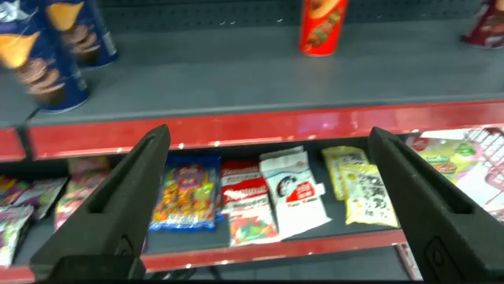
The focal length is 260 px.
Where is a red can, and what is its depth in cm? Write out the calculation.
Pixel: (324, 12)
Endpoints: (301, 25), (341, 29)
Span in the image = √((341 − 301)² + (29 − 25)²) = 40 px
Physical span ≈ 6.7 cm
Depth = focal length × physical span / span in the image = 260 × 6.7 / 40 = 43.5 cm
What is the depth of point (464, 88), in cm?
37.8
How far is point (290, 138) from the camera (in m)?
0.36
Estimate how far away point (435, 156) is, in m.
0.63
